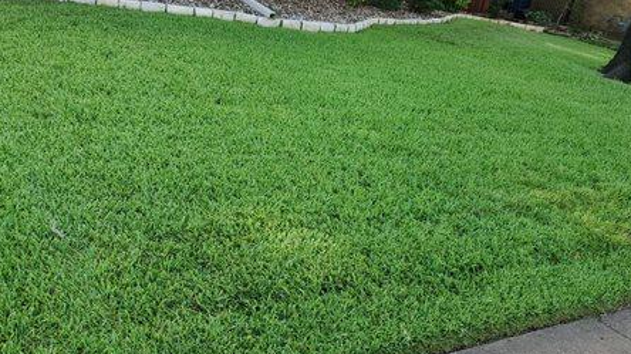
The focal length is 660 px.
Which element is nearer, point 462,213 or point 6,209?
point 6,209

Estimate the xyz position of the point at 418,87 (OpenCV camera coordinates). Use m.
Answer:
(1.10, -0.96, 7.06)

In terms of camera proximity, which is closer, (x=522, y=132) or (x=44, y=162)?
(x=44, y=162)

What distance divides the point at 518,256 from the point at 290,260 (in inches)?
52.9

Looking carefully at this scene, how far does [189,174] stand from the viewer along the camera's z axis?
3.75 metres

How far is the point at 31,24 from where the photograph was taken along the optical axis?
631 centimetres

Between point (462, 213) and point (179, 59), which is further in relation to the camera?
point (179, 59)

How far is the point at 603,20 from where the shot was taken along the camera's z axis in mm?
20429

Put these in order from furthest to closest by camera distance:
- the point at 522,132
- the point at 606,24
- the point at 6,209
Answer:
the point at 606,24 → the point at 522,132 → the point at 6,209

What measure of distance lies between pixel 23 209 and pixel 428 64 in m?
6.29

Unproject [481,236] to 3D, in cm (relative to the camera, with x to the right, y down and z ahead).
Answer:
(93, 34, 373)

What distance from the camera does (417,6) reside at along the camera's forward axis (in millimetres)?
14046

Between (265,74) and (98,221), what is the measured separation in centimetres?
344

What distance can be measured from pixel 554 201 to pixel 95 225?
3.05 metres

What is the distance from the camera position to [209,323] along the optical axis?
8.32 feet

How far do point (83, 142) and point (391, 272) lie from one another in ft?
6.56

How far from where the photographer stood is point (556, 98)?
7.96m

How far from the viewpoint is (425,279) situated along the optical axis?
317 centimetres

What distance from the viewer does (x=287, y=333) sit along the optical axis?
259cm

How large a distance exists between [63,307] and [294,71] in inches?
177

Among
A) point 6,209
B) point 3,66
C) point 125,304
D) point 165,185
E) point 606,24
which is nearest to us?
point 125,304

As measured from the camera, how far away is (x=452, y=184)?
442 centimetres

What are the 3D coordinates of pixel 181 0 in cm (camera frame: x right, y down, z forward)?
(-188, -246, 916)
